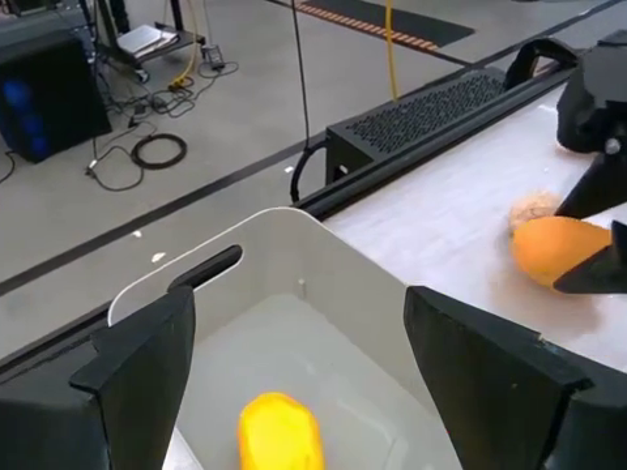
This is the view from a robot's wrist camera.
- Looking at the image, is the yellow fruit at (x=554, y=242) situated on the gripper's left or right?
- right
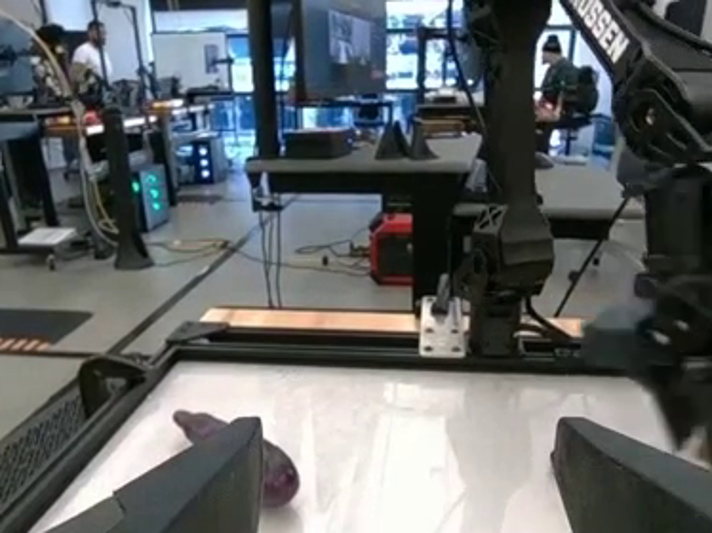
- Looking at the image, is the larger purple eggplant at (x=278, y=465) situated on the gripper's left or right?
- left
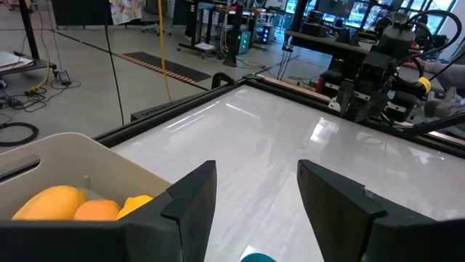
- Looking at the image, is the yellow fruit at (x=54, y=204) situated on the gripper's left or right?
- left
